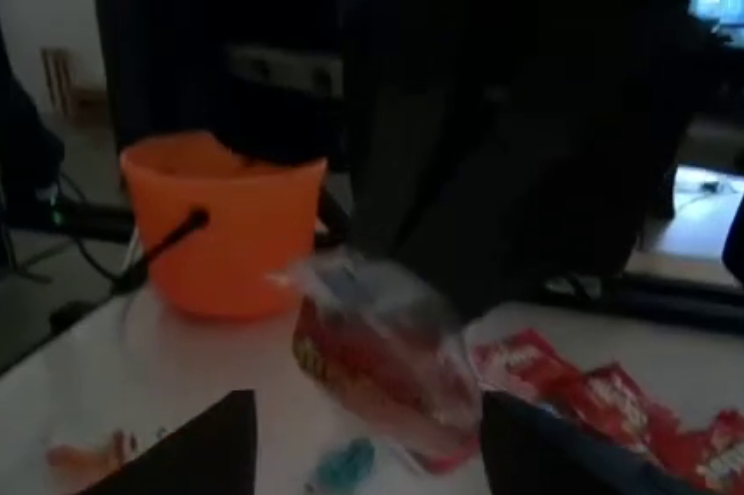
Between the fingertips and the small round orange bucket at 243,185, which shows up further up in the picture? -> the small round orange bucket at 243,185
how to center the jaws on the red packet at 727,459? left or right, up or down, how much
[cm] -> 23.7 centimeters to the right, 14.6 centimeters down
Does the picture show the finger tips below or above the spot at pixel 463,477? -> above
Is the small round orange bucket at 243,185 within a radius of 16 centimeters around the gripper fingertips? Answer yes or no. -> no
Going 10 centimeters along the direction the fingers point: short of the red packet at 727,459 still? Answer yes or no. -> yes
